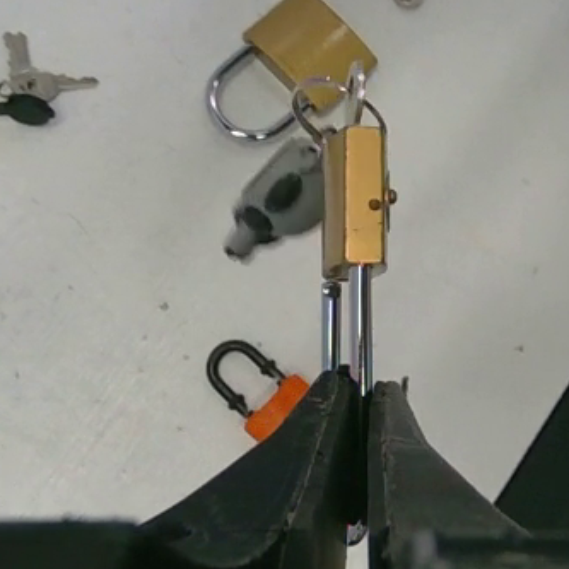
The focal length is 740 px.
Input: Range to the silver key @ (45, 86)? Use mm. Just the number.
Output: 421
